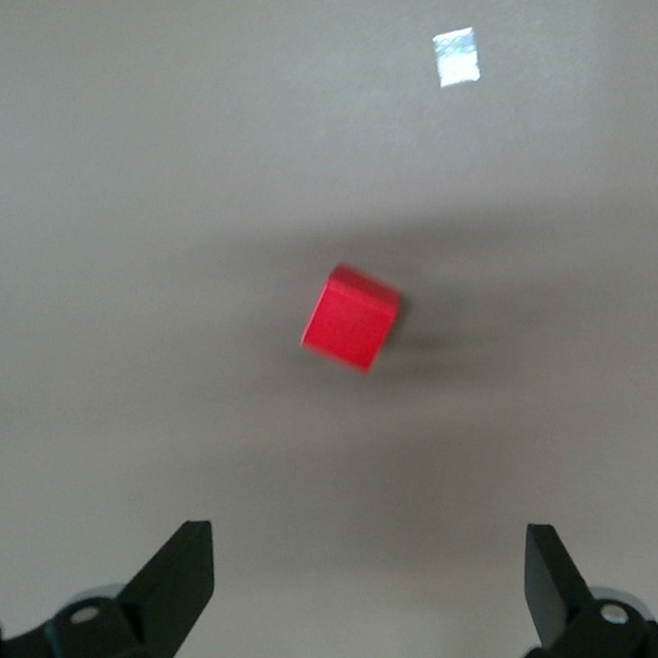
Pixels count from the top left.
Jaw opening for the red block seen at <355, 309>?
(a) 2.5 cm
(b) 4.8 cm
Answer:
(b) 4.8 cm
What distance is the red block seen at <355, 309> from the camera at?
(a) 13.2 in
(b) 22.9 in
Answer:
(a) 13.2 in
